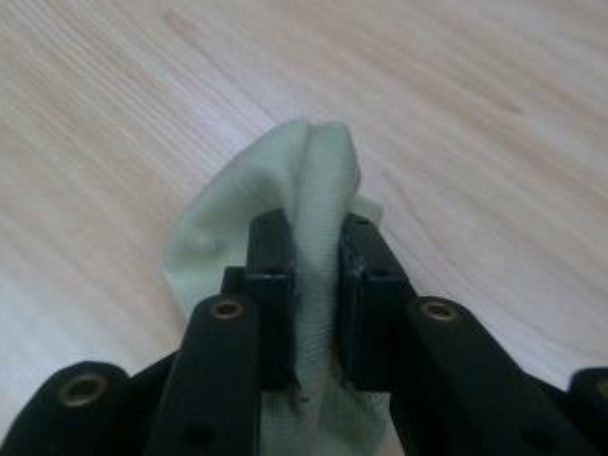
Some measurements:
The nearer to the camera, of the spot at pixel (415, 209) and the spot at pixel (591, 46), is the spot at pixel (415, 209).
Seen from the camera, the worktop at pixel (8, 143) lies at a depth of 6.0in.
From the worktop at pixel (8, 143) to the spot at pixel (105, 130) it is 1.5in.
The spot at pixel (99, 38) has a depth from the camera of 6.8in.
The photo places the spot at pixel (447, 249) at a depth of 6.0in.
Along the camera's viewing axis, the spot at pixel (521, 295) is 5.9in out.
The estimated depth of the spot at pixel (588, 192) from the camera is 6.6in.
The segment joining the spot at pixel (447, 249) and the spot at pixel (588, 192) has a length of 2.5in.
